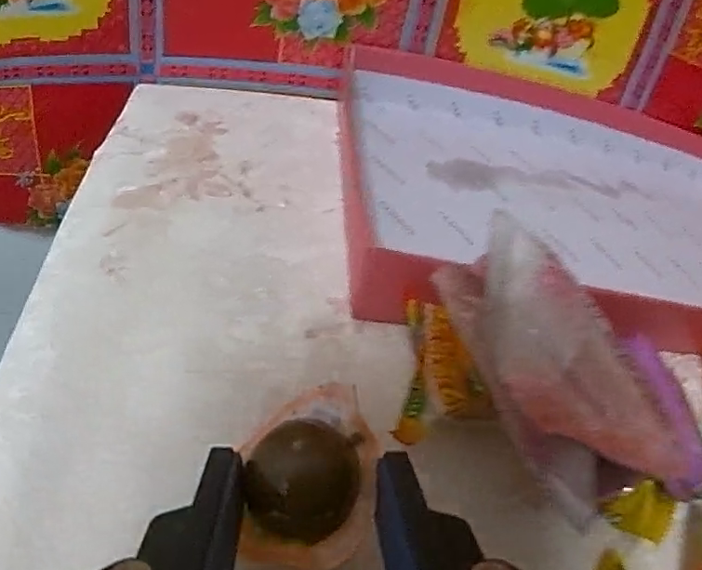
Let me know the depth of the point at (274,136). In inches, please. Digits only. 10.6
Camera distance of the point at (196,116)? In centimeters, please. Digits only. 26.9
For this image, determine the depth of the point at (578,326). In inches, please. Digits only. 4.3
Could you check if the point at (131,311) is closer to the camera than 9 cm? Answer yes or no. No
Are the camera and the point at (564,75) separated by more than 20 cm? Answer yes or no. Yes
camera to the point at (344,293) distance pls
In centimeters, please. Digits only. 20.5
